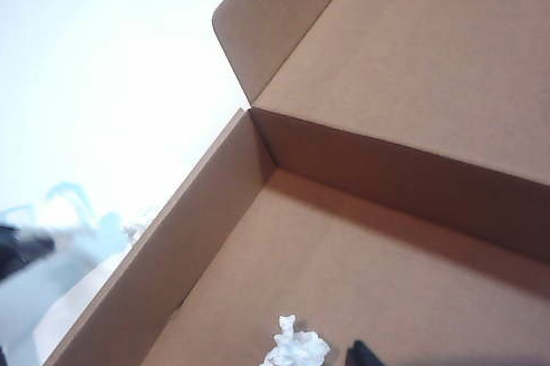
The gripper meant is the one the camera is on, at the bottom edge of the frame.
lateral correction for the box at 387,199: right
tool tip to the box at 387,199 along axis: 174 mm
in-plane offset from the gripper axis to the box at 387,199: right by 98 mm and down by 87 mm
